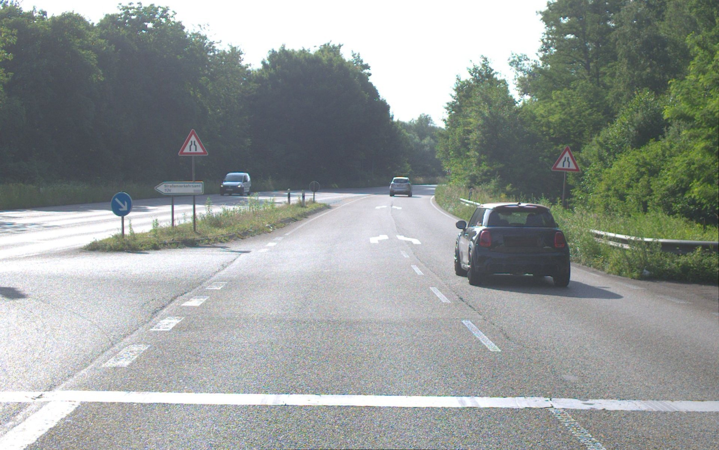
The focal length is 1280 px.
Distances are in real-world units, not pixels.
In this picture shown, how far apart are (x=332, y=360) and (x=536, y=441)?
13.2 ft

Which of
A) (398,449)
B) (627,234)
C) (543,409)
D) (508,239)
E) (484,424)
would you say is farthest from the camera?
(627,234)

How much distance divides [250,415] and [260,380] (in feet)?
5.73

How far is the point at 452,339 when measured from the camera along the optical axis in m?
13.9

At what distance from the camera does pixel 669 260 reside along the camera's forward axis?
2490cm

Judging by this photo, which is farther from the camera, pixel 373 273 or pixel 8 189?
pixel 8 189

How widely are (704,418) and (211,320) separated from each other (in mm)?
7531

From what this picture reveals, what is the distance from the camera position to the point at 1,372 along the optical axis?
10.7 meters

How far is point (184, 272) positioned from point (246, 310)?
7.25 m

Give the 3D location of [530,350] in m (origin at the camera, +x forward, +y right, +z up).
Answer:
(12.98, 1.75, -1.30)

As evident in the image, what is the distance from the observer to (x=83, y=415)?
8.80 metres

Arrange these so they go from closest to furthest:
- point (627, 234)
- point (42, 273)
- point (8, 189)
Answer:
1. point (42, 273)
2. point (627, 234)
3. point (8, 189)

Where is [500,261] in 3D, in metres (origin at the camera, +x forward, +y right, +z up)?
(20.92, 2.33, -0.66)

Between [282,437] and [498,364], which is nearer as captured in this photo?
[282,437]

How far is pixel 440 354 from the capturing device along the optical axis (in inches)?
493

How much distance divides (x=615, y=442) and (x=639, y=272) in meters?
17.5

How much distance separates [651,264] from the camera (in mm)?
24835

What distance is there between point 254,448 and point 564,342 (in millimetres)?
6786

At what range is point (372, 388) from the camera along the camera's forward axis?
10.3 m

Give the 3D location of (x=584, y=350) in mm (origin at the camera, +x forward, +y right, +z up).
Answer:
(13071, 2320, -1319)

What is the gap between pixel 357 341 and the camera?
44.2ft

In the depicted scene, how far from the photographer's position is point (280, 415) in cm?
897
